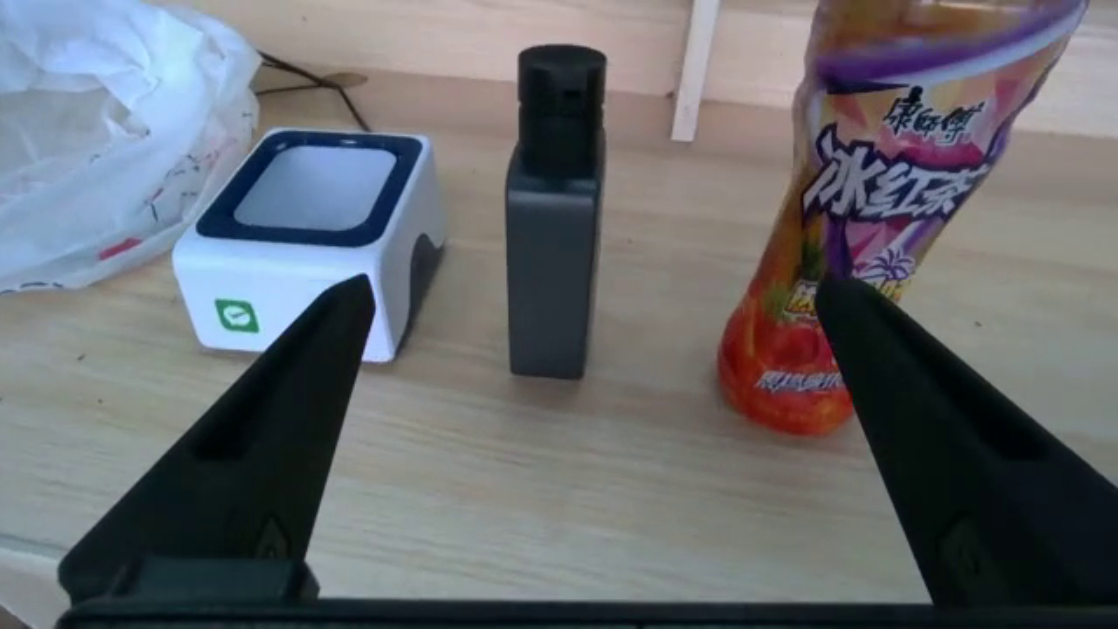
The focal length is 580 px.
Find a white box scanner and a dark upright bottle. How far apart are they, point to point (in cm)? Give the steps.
White box scanner: at (315, 245), depth ≈ 24.8 cm
Dark upright bottle: at (558, 228), depth ≈ 20.8 cm
Difference across the image ≈ 10.4 cm
Depth difference = 24.8 - 20.8 = 4.0 cm
Total distance = sqrt(difference across the image^2 + depth difference^2) = sqrt(10.4^2 + 4.0^2) = 11.1 cm
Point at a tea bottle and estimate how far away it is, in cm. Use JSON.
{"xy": [874, 208], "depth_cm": 17.6}
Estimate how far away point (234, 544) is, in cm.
6.8
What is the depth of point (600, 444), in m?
0.242
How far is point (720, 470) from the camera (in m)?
0.233
